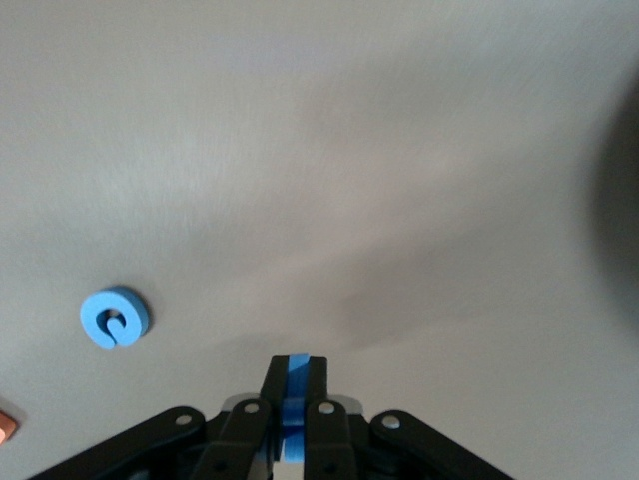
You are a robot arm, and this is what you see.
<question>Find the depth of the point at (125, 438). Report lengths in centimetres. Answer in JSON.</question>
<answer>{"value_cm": 10.2}</answer>
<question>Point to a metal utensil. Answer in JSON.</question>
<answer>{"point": null}</answer>
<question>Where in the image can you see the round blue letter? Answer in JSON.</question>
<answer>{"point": [115, 315]}</answer>
